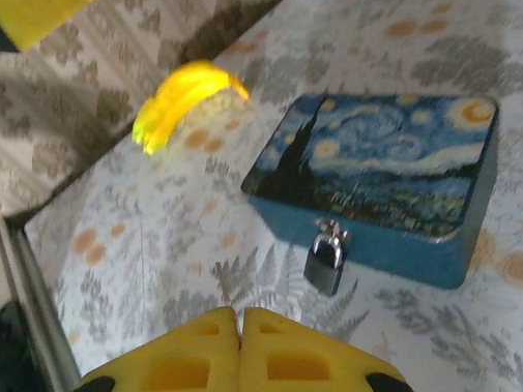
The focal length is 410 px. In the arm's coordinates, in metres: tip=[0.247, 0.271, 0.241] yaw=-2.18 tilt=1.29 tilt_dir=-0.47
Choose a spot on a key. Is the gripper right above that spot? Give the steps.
Key: at (224, 281)
Going straight down, the gripper lands: below the image
Gap right in the image ≈ -0.116 m
Gap up in the image ≈ 0.171 m
Image right, in the arm's axes = (cos(yaw), sin(yaw)) = (cos(-2.18), sin(-2.18)) = (-0.572, -0.820)
Image up, in the arm's axes = (-sin(yaw), cos(yaw)) = (0.820, -0.572)
Move = gap right * image right + gap up * image up = -0.116 * (-0.572, -0.820) + 0.171 * (0.820, -0.572) = (0.207, -0.003) m
New position = tip + move = (0.247, 0.271) + (0.207, -0.003) = (0.454, 0.268) m
Length of the move = sqrt(0.207^2 + (-0.003)^2) = 0.207 m
Lined up (within 0.02 m)? 0.207 >= 0.02, so no
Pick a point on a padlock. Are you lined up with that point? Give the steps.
Padlock: at (326, 258)
Going straight down, the gripper lands: below the image
Gap right in the image ≈ -0.010 m
Gap up in the image ≈ 0.147 m
Image right, in the arm's axes = (cos(yaw), sin(yaw)) = (cos(-2.18), sin(-2.18)) = (-0.572, -0.820)
Image up, in the arm's axes = (-sin(yaw), cos(yaw)) = (0.820, -0.572)
Move = gap right * image right + gap up * image up = -0.010 * (-0.572, -0.820) + 0.147 * (0.820, -0.572) = (0.126, -0.076) m
New position = tip + move = (0.247, 0.271) + (0.126, -0.076) = (0.373, 0.195) m
Length of the move = sqrt(0.126^2 + (-0.076)^2) = 0.147 m
Lined up (within 0.02 m)? 0.147 >= 0.02, so no
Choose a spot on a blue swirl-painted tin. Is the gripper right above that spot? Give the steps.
Blue swirl-painted tin: at (377, 177)
Going straight down, the gripper lands: below the image
Gap right in the image ≈ 0.047 m
Gap up in the image ≈ 0.169 m
Image right, in the arm's axes = (cos(yaw), sin(yaw)) = (cos(-2.18), sin(-2.18)) = (-0.572, -0.820)
Image up, in the arm's axes = (-sin(yaw), cos(yaw)) = (0.820, -0.572)
Move = gap right * image right + gap up * image up = 0.047 * (-0.572, -0.820) + 0.169 * (0.820, -0.572) = (0.112, -0.135) m
New position = tip + move = (0.247, 0.271) + (0.112, -0.135) = (0.359, 0.136) m
Length of the move = sqrt(0.112^2 + (-0.135)^2) = 0.175 m
Lined up (within 0.02 m)? 0.175 >= 0.02, so no
